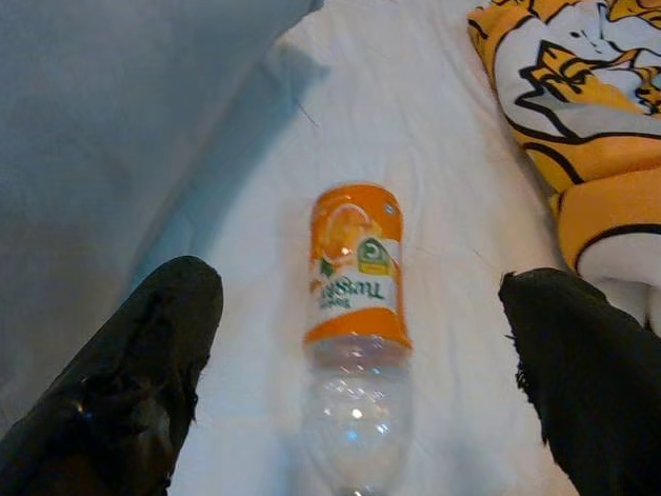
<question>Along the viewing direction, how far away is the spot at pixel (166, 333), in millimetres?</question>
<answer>71 mm.</answer>
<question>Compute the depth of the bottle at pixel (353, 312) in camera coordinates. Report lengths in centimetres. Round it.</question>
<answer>20 cm.</answer>
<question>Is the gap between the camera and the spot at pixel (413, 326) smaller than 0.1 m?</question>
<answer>No.</answer>
